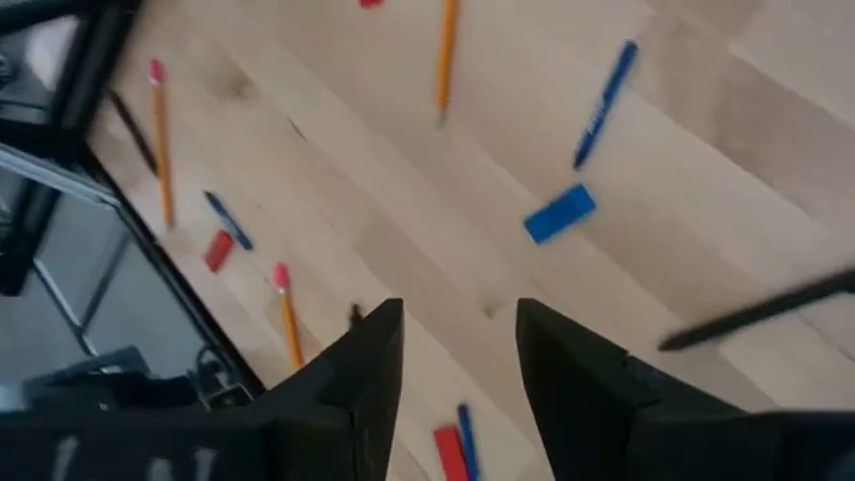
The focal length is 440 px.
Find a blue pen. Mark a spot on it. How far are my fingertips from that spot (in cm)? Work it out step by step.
Where the fingertips would meet: at (470, 312), depth: about 10.9 cm
Blue pen: at (611, 91), depth: about 28.7 cm
Ahead = object depth - fingertip depth = 28.7 - 10.9 = 17.8 cm
Right of the fingertips: about 11.1 cm
Down from the fingertips: about -11.7 cm
Straight-line distance = sqrt(ahead^2 + right^2 + down^2) = sqrt(17.8^2 + 11.1^2 + (-11.7)^2) = 24.0 cm
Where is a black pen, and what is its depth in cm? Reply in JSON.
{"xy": [762, 310], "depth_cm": 25.4}
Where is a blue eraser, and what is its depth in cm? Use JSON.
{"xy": [559, 213], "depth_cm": 30.4}
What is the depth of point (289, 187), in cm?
42.1
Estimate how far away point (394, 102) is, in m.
0.36
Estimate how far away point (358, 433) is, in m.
0.06
